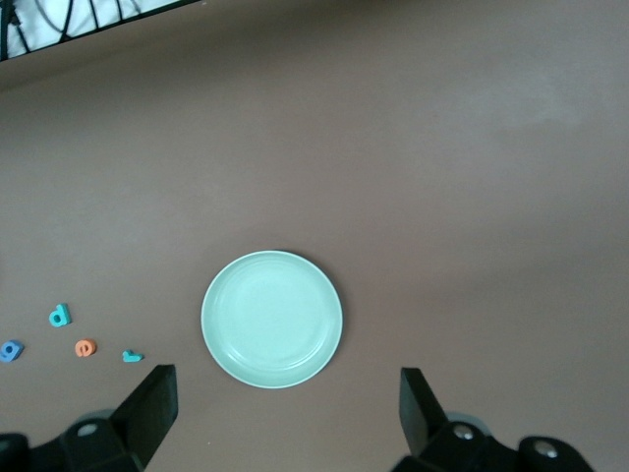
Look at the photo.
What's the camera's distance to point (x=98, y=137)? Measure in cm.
54.6 cm

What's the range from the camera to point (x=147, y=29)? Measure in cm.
53.4 cm

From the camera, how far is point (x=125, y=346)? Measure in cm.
56.8 cm

